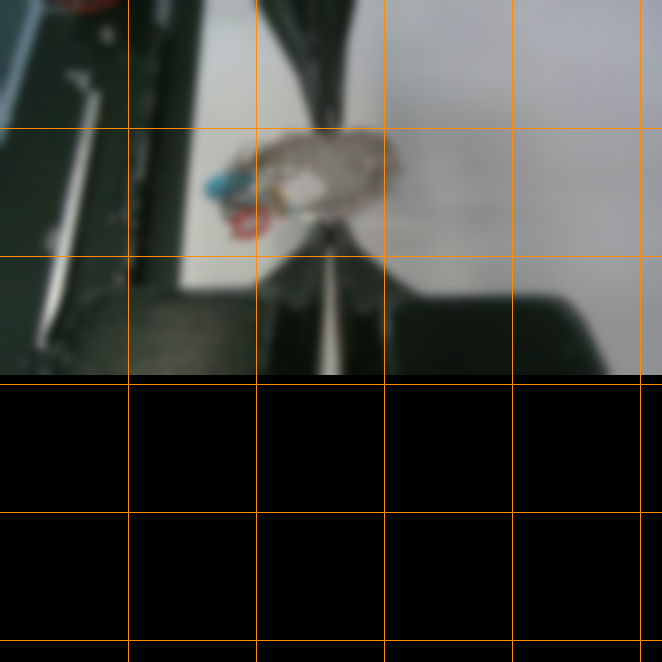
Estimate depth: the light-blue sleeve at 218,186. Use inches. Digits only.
7.6
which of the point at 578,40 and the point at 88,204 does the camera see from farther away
point at 578,40
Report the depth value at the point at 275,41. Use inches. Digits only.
15.3
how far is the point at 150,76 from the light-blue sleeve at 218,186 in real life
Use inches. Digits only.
9.0
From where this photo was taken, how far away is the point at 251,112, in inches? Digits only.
13.9
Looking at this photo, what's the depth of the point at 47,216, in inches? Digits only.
11.2
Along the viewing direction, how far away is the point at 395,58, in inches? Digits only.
16.1
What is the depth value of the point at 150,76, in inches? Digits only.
13.7
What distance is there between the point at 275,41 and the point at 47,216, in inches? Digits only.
11.2
